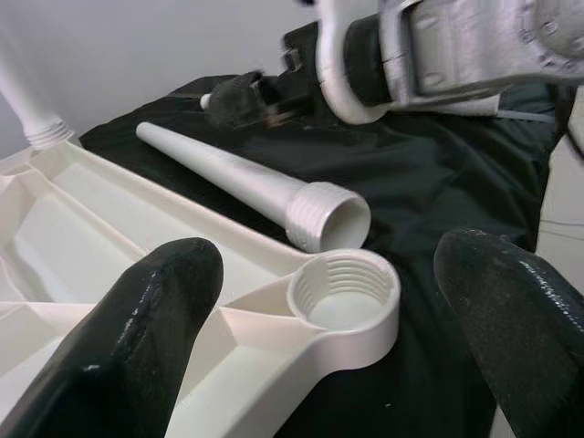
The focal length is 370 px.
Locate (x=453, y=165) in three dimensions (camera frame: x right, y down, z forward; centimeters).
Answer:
(13.9, -4.8, 32.5)

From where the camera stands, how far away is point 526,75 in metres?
0.142

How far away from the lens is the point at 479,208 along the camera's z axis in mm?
277

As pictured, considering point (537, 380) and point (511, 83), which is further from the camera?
point (511, 83)

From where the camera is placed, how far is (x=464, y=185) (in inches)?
11.81

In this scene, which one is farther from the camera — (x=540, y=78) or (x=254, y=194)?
(x=254, y=194)

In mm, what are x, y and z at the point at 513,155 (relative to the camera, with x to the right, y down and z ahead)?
(195, -58, 330)

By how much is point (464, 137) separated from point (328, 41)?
0.749 feet

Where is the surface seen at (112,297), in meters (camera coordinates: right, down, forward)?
(-0.033, 0.014, 0.067)

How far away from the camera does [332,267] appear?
211 millimetres

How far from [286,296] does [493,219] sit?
169mm

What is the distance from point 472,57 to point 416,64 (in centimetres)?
2.3

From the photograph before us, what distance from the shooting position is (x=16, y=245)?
1.128 feet

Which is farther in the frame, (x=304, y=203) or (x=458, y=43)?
(x=304, y=203)

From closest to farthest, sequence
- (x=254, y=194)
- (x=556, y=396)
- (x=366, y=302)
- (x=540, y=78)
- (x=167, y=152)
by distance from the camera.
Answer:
(x=556, y=396) < (x=540, y=78) < (x=366, y=302) < (x=254, y=194) < (x=167, y=152)

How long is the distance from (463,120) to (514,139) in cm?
5.3

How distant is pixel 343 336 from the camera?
6.61 inches

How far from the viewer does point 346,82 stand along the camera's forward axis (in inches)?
7.49

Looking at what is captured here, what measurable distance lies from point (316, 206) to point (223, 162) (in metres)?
0.133

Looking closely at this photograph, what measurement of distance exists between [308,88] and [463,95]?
0.084m

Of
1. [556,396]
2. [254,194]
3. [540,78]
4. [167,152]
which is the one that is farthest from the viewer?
[167,152]

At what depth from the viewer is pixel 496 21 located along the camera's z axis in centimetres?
13.9

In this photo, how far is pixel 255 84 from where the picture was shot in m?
0.230
